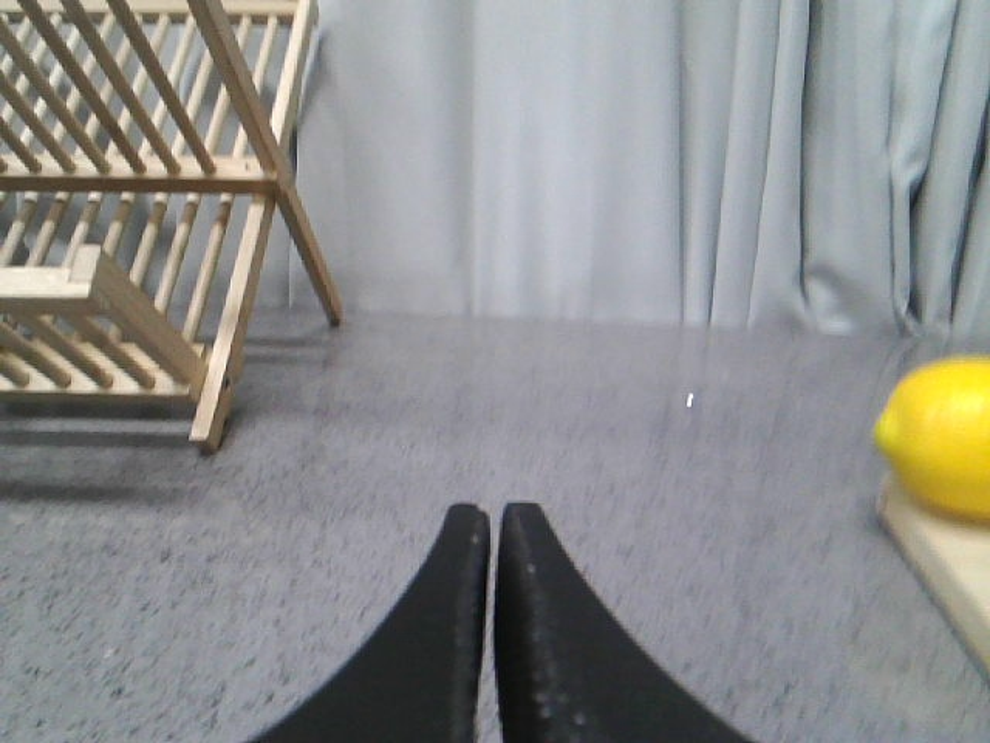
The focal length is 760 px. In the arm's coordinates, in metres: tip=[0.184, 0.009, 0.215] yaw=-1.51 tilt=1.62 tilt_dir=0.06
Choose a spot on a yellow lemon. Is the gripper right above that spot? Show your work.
Yellow lemon: pixel (933, 426)
Where the gripper would land: below the picture
Offset right in the picture ≈ 0.175 m
Offset up in the picture ≈ 0.174 m
Picture right, in the arm's axes = (cos(yaw), sin(yaw)) = (cos(-1.51), sin(-1.51)) = (0.061, -0.998)
Picture up, in the arm's axes = (-sin(yaw), cos(yaw)) = (0.998, 0.061)
Move = offset right * picture right + offset up * picture up = 0.175 * (0.061, -0.998) + 0.174 * (0.998, 0.061) = (0.184, -0.164) m
New position = tip + move = (0.184, 0.009) + (0.184, -0.164) = (0.368, -0.155) m
Length of the move = sqrt(0.184^2 + (-0.164)^2) = 0.246 m
Lined up (within 0.02 m)? 0.246 >= 0.02, so no
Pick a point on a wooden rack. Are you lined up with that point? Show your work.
Wooden rack: pixel (104, 119)
Where the gripper would land: below the picture
Offset right in the picture ≈ -0.220 m
Offset up in the picture ≈ 0.363 m
Picture right, in the arm's axes = (cos(yaw), sin(yaw)) = (cos(-1.51), sin(-1.51)) = (0.061, -0.998)
Picture up, in the arm's axes = (-sin(yaw), cos(yaw)) = (0.998, 0.061)
Move = offset right * picture right + offset up * picture up = -0.220 * (0.061, -0.998) + 0.363 * (0.998, 0.061) = (0.349, 0.242) m
New position = tip + move = (0.184, 0.009) + (0.349, 0.242) = (0.533, 0.251) m
Length of the move = sqrt(0.349^2 + 0.242^2) = 0.425 m
Lined up (within 0.02 m)? 0.425 >= 0.02, so no
